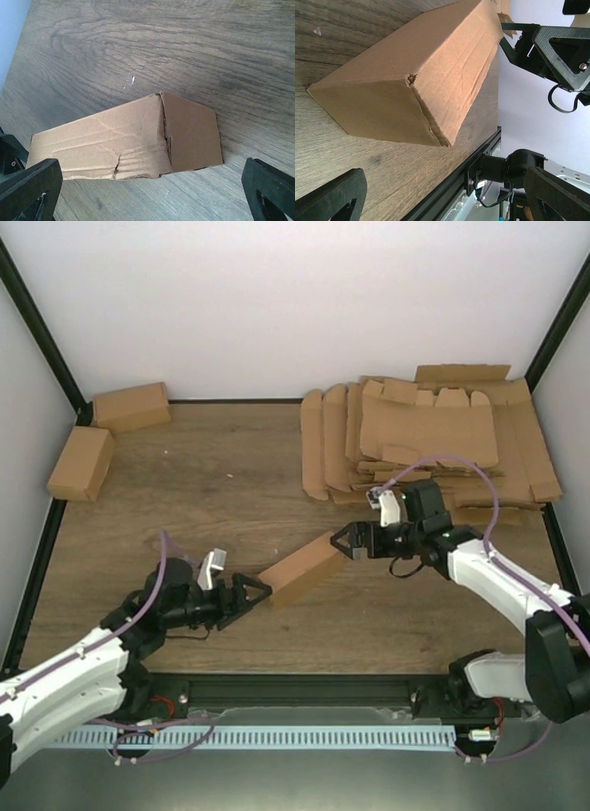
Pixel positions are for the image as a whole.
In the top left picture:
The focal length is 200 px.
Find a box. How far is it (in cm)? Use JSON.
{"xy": [129, 139], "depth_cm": 12.9}
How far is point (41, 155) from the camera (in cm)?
19.7
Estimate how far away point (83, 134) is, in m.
0.16
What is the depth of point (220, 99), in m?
0.19
